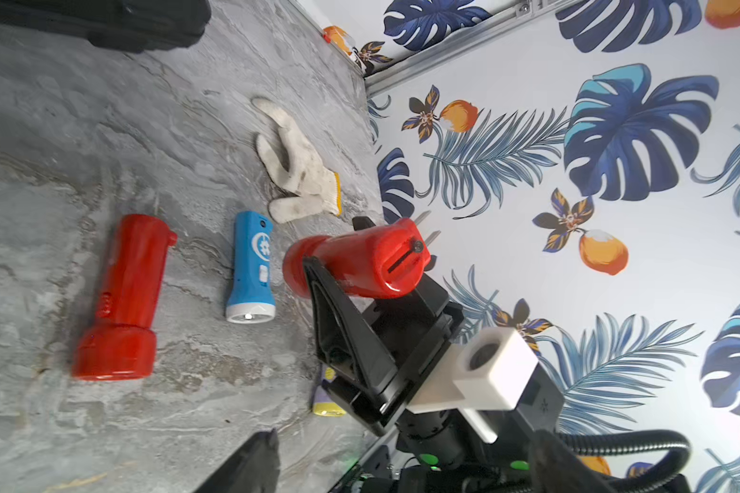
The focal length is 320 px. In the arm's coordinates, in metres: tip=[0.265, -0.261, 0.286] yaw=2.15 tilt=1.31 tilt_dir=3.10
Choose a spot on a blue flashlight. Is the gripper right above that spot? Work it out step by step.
Blue flashlight: pixel (251, 303)
Spot straight below the gripper: (5, 438)
Offset right in the picture ≈ 0.118 m
Offset up in the picture ≈ 0.114 m
Picture right, in the arm's axes = (cos(yaw), sin(yaw)) = (cos(2.15), sin(2.15)) = (-0.547, 0.837)
Picture up, in the arm's axes = (-sin(yaw), cos(yaw)) = (-0.837, -0.547)
Move = offset right · picture right + offset up · picture up = 0.118 · (-0.547, 0.837) + 0.114 · (-0.837, -0.547) = (-0.160, 0.036) m
Target = tip + move = (0.265, -0.261) + (-0.160, 0.036) = (0.105, -0.225) m
Length of the move = √((-0.160)² + 0.036²) = 0.164 m
Lined up (within 0.02 m)? 0.164 ≥ 0.02, so no
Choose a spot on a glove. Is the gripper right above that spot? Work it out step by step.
Glove: pixel (308, 181)
Spot straight below the gripper: (5, 438)
Offset right in the picture ≈ 0.182 m
Offset up in the picture ≈ 0.313 m
Picture right, in the arm's axes = (cos(yaw), sin(yaw)) = (cos(2.15), sin(2.15)) = (-0.547, 0.837)
Picture up, in the arm's axes = (-sin(yaw), cos(yaw)) = (-0.837, -0.547)
Move = offset right · picture right + offset up · picture up = 0.182 · (-0.547, 0.837) + 0.313 · (-0.837, -0.547) = (-0.362, -0.019) m
Target = tip + move = (0.265, -0.261) + (-0.362, -0.019) = (-0.097, -0.280) m
Length of the move = √((-0.362)² + (-0.019)²) = 0.362 m
Lined up (within 0.02 m)? 0.362 ≥ 0.02, so no
